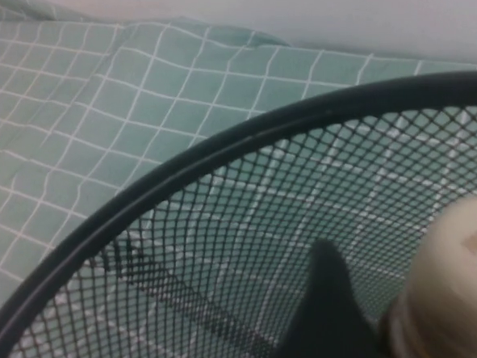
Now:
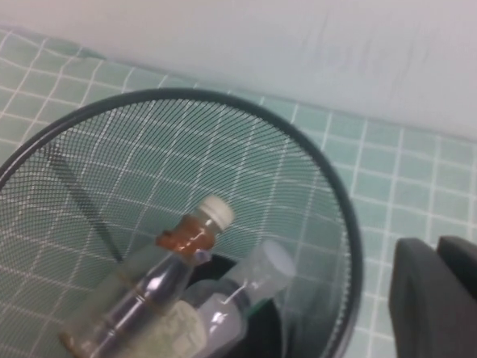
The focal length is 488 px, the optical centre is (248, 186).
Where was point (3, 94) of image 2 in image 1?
[162, 104]
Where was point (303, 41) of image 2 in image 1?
out of view
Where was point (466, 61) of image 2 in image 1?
out of view
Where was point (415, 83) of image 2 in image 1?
out of view
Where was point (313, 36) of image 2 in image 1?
out of view
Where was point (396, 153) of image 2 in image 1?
out of view
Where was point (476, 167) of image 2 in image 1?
out of view
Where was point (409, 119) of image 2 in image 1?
out of view
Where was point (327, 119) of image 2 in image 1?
out of view
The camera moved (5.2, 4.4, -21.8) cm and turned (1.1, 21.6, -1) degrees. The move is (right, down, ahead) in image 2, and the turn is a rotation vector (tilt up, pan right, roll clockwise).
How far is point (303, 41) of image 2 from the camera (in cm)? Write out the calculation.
In image 1: out of view, so can't triangulate
Estimated depth ≈ 55.1 cm
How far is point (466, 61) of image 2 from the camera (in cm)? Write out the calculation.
In image 1: out of view, so can't triangulate
Estimated depth ≈ 52.3 cm
